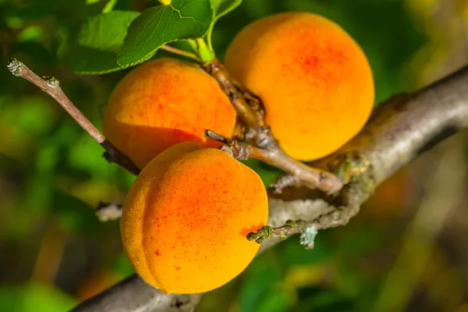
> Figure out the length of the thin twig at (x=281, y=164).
48mm.
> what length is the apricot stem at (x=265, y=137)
56mm or so.
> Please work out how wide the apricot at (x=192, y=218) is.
The apricot at (x=192, y=218): about 42mm.
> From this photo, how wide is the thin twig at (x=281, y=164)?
About 5mm across.
